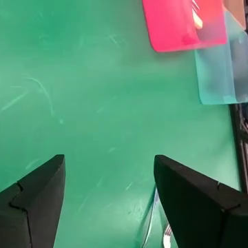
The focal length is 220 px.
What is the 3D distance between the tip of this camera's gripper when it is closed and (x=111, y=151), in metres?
0.14

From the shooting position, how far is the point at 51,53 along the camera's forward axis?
19.5 cm

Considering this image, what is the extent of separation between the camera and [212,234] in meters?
0.07

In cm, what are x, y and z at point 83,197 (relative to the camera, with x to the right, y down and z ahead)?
(-4.1, 7.2, 21.4)

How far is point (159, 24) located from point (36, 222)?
0.33m

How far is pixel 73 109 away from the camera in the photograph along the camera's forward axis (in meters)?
0.21

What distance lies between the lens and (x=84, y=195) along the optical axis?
0.707 ft

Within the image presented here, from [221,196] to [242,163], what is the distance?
0.76 metres

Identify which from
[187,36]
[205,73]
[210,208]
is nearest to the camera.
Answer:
[210,208]

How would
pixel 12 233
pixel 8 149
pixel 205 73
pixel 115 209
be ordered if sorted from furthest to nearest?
pixel 205 73 → pixel 115 209 → pixel 8 149 → pixel 12 233

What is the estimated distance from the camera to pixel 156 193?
0.33 meters

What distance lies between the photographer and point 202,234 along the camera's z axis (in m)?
0.07

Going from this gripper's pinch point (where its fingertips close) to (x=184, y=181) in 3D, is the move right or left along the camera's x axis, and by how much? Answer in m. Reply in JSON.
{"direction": "right", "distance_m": 0.028}

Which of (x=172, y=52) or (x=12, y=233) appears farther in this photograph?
(x=172, y=52)

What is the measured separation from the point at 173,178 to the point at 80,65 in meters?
0.17

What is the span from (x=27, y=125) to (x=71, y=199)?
81 millimetres

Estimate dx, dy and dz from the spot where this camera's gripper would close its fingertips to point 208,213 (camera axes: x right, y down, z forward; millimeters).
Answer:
(32, 6, -39)

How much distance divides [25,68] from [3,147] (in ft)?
0.22

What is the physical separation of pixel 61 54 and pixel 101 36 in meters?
0.07

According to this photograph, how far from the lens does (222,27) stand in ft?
1.47

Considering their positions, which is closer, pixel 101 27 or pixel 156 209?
pixel 101 27

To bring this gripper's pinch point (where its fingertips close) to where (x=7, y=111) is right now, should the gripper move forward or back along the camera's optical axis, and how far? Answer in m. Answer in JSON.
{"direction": "forward", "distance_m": 0.048}

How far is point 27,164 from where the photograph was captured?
0.17 meters

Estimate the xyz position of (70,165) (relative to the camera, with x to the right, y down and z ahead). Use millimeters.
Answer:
(-51, 39, 205)

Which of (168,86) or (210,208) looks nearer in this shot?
(210,208)

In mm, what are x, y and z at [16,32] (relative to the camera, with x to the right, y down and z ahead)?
(-86, -74, 169)

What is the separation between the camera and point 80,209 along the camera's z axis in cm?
21.0
